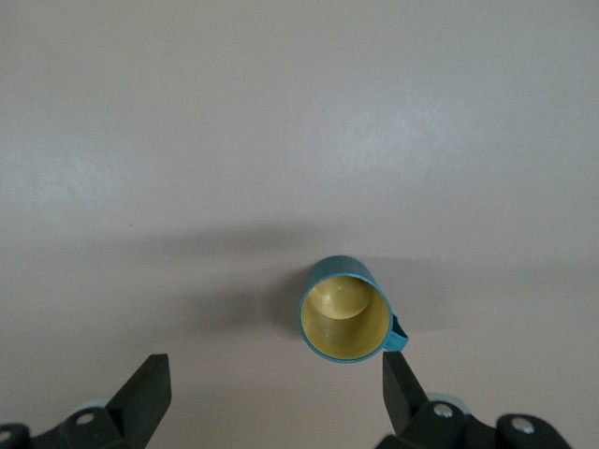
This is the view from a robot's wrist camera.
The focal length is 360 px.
Quick one: lateral offset from the jaws to the cup, in millimeters? Reply in plain English.
Taken left-right from the claw, the cup is located 65 millimetres right.
How far ahead of the fingertips is the cup, measured along the gripper's pointing direction, in millimeters? Reply in plain English.
The cup lies ahead of the gripper tips, along the gripper axis, by 230 millimetres.
